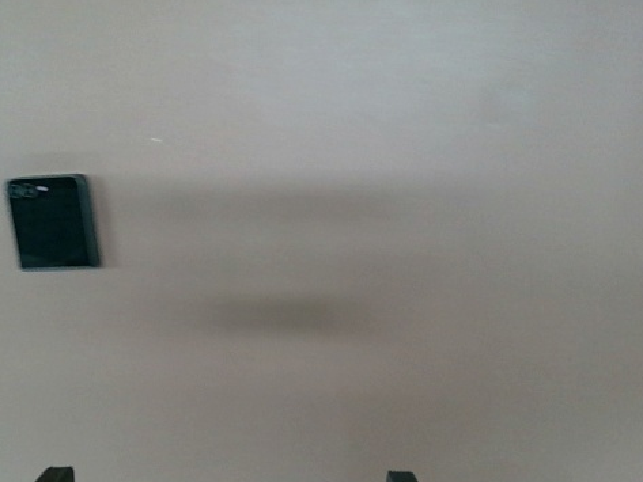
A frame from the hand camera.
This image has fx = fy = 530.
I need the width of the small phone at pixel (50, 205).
7.3 centimeters
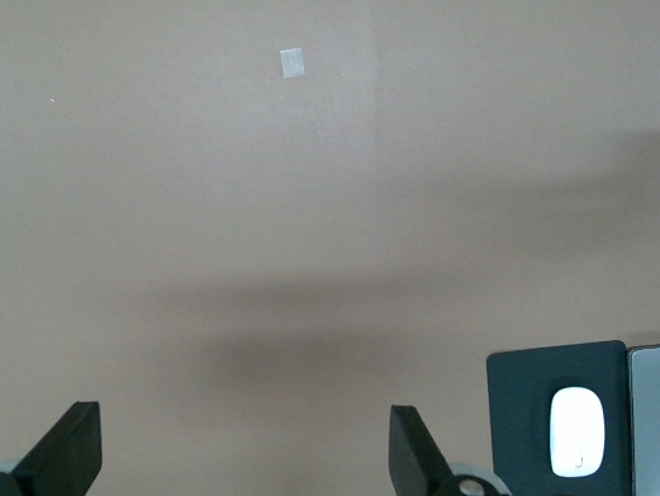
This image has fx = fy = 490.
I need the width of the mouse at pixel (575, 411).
6.2 centimeters
